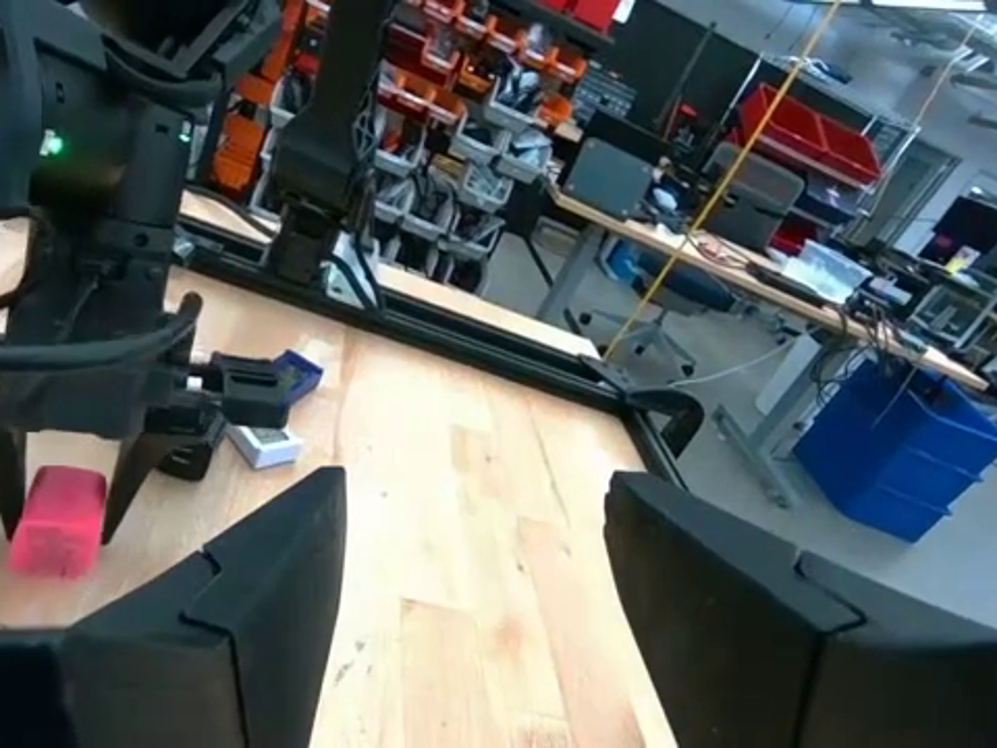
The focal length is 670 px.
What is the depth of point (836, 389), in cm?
302.1
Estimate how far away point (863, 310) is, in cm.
252.0
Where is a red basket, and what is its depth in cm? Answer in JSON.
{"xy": [850, 154], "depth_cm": 425.1}
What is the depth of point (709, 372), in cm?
360.2
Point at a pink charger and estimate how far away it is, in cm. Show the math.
Pixel: (57, 539)
Edge pixels: (50, 574), (67, 465)
Size in pixels = sqrt((67 - 50)**2 + (574 - 465)**2) = 110 px
True size ~ 5.0 cm
Distance from the camera = focal length * true size / size in pixels = 670 * 5.0 / 110 = 30.5 cm
